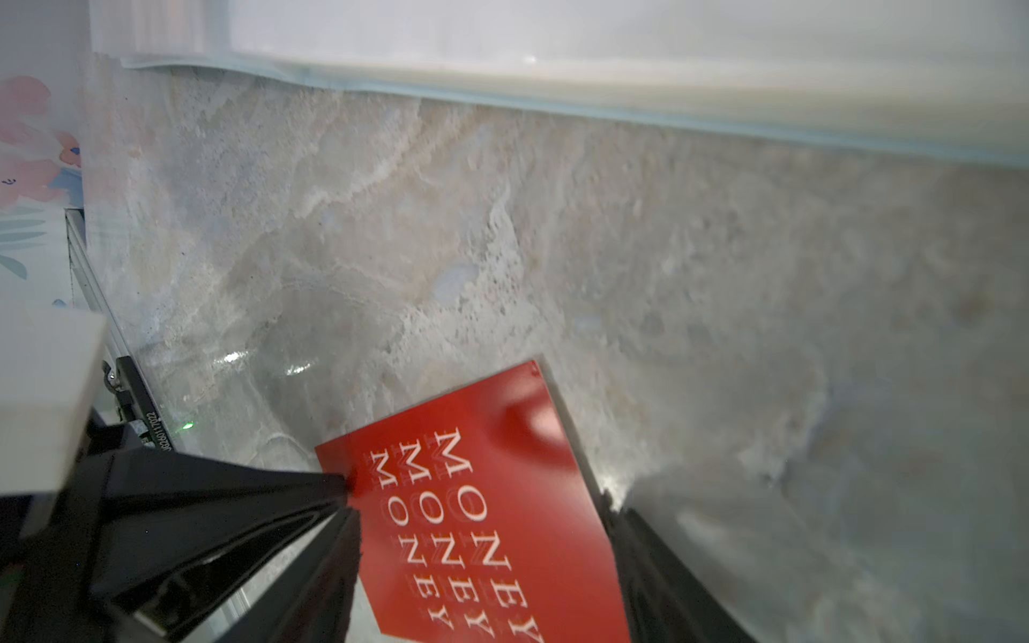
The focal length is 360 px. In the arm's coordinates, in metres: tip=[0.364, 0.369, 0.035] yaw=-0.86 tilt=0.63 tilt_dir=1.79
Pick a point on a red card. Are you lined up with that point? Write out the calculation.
Red card: pixel (487, 559)
Where the gripper would land if lowered vertically: (529, 486)
Error right in the image ≈ -0.016 m
Error up in the image ≈ -0.034 m
Image right, in the arm's axes = (cos(yaw), sin(yaw)) = (cos(-0.86), sin(-0.86)) = (0.652, -0.758)
Image up, in the arm's axes = (-sin(yaw), cos(yaw)) = (0.758, 0.652)
Move = error right × image right + error up × image up = -0.016 × (0.652, -0.758) + (-0.034) × (0.758, 0.652) = (-0.036, -0.010) m
New position = tip + move = (0.364, 0.369) + (-0.036, -0.010) = (0.328, 0.359) m
Length of the move = √((-0.036)² + (-0.010)²) = 0.037 m
Lined up (within 0.02 m)? 0.037 ≥ 0.02, so no
